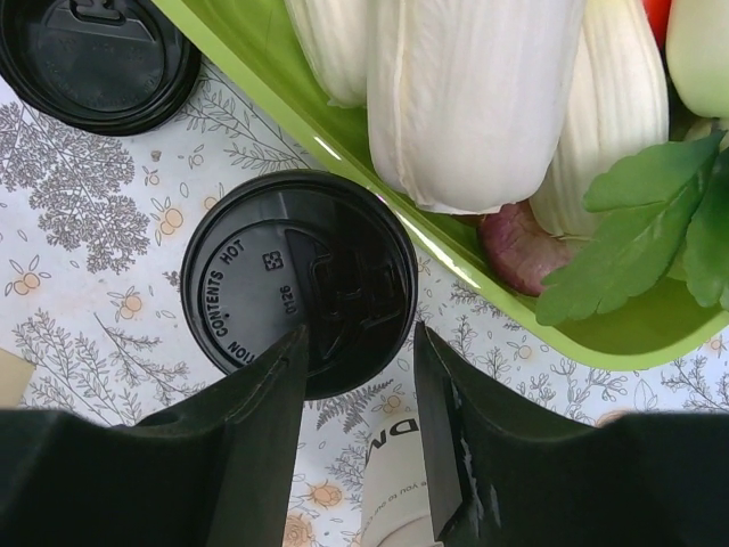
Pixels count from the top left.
Input: Camera distance of the green plastic tray at [621, 328]?
a) 23 cm
b) 12 cm
Output: a
Input: What's the range from the camera to the takeout coffee at [291, 279]?
a) 8 cm
b) 2 cm
c) 16 cm
d) 5 cm
Output: c
Input: Calculate the distance from the pale cabbage at [478, 92] to the spot at pixel [280, 368].
a) 9 cm
b) 36 cm
c) 15 cm
d) 23 cm
Output: a
Input: I want to know how far the pale cabbage at [478, 92] is from the camera.
a) 13 cm
b) 7 cm
Output: a
